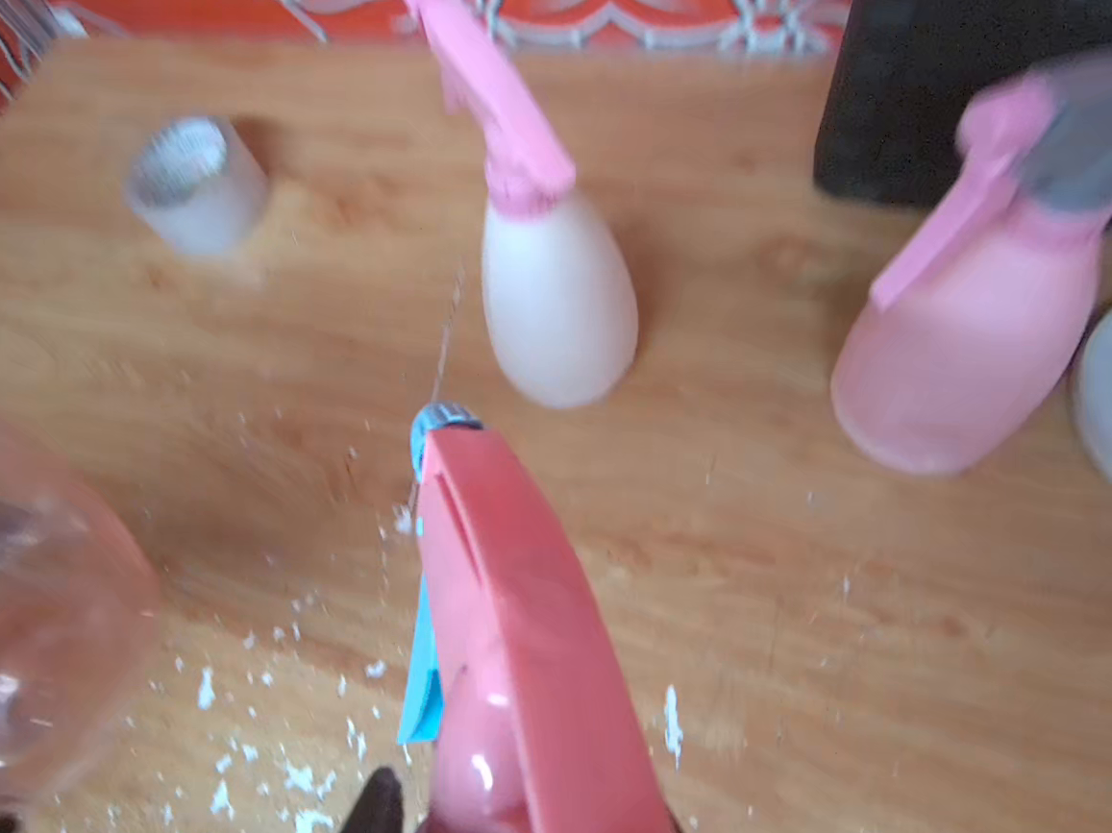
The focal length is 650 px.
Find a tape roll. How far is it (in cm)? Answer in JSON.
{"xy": [212, 211], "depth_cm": 47.4}
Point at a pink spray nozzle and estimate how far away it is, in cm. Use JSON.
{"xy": [526, 159], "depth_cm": 23.0}
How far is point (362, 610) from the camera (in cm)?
36.0
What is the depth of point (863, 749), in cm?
28.5
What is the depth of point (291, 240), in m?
0.48
